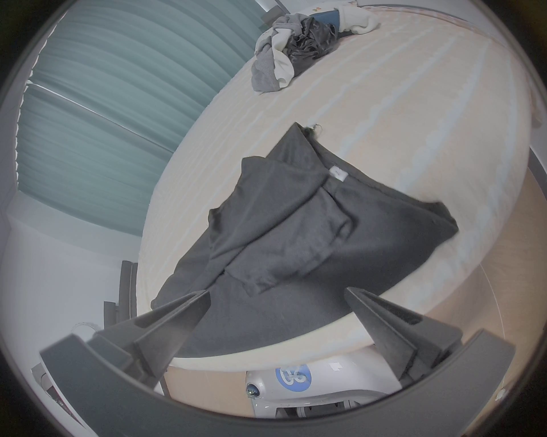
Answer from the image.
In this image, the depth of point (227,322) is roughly 17 cm.
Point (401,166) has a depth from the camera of 10 cm.
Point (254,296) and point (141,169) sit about 202 cm from each other.
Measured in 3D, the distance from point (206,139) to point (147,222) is 87 cm.
